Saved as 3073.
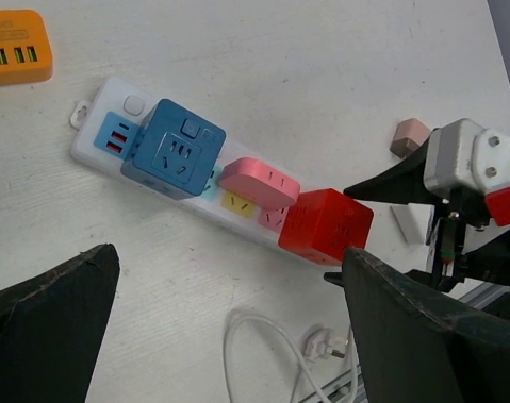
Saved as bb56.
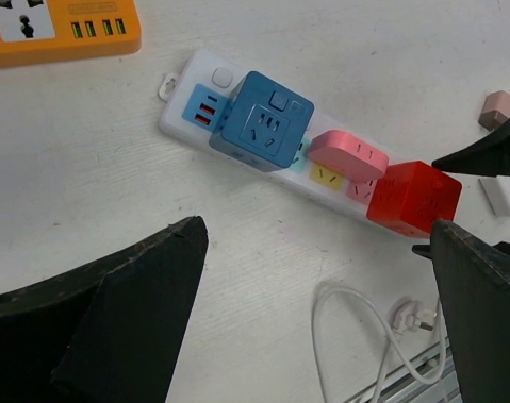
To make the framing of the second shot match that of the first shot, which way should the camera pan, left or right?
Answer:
right
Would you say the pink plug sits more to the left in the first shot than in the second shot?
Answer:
yes
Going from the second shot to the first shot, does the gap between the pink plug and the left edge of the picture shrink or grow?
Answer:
shrink
